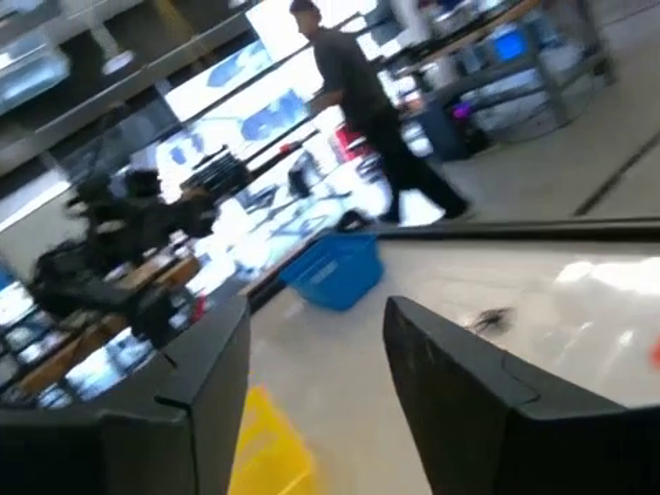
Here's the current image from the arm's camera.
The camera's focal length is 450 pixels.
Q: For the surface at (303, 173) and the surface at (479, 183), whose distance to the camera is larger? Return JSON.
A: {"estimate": "surface at (303, 173)"}
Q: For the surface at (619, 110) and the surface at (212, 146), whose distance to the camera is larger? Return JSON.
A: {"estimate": "surface at (212, 146)"}
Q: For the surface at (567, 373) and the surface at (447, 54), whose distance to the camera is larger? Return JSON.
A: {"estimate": "surface at (447, 54)"}
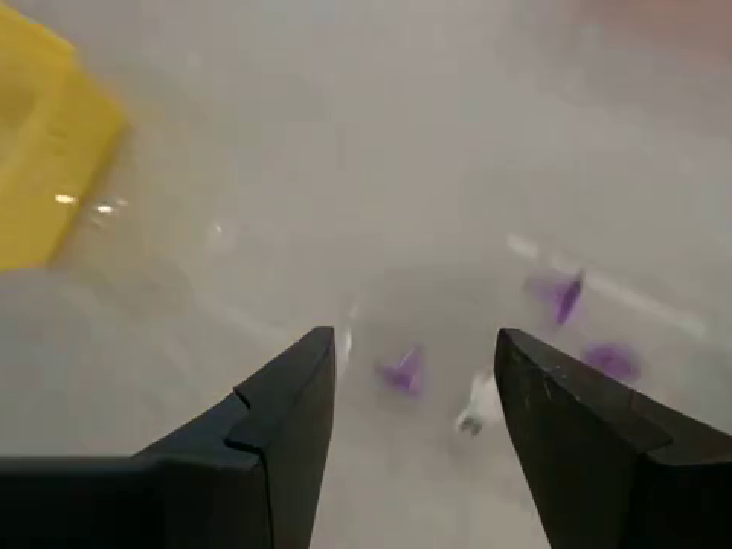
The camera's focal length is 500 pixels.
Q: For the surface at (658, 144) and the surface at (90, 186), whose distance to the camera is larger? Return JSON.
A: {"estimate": "surface at (90, 186)"}
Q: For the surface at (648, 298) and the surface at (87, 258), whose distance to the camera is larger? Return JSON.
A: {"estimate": "surface at (87, 258)"}
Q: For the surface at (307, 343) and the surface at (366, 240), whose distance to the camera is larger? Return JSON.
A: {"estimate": "surface at (366, 240)"}
